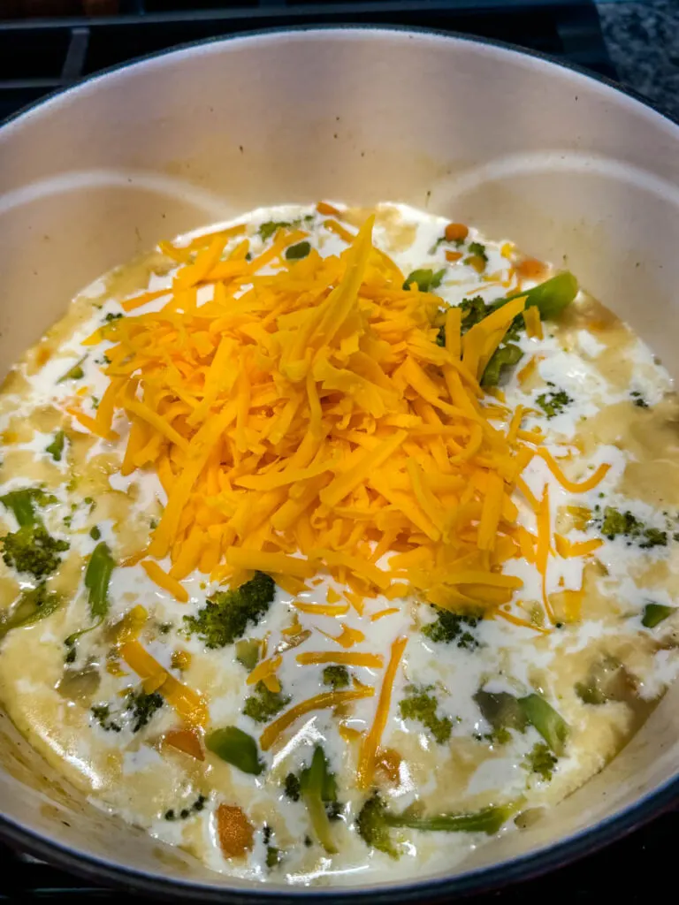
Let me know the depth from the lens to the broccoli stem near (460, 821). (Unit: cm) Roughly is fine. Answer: 31 centimetres
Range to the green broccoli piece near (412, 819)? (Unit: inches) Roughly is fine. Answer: 12 inches
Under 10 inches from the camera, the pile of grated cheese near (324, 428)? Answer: no
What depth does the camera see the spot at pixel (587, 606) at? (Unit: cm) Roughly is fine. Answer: 34 centimetres
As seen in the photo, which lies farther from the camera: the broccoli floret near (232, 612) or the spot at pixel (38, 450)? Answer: the spot at pixel (38, 450)
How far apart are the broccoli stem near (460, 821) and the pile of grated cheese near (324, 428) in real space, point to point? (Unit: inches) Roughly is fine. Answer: 5 inches
